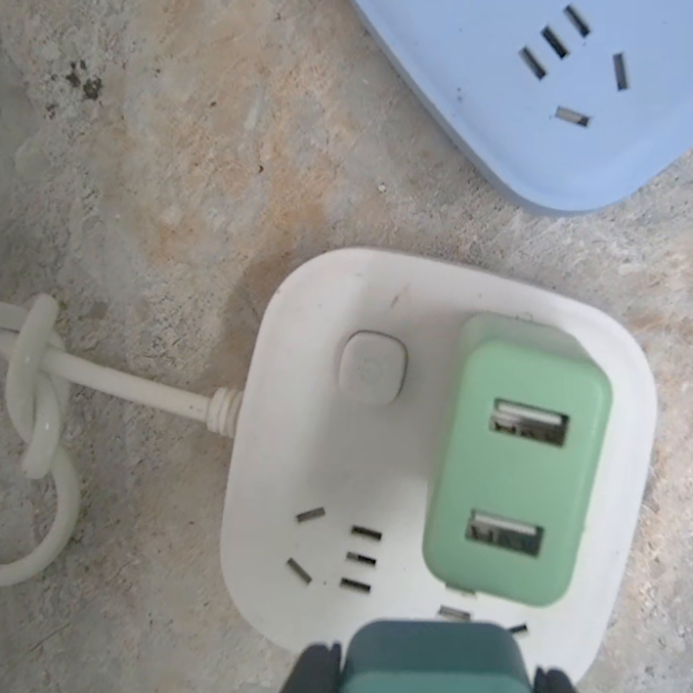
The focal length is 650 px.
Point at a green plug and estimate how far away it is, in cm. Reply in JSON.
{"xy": [524, 436], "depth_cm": 10.7}
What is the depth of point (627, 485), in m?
0.160
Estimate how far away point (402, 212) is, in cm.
18.1
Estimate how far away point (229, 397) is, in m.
0.162
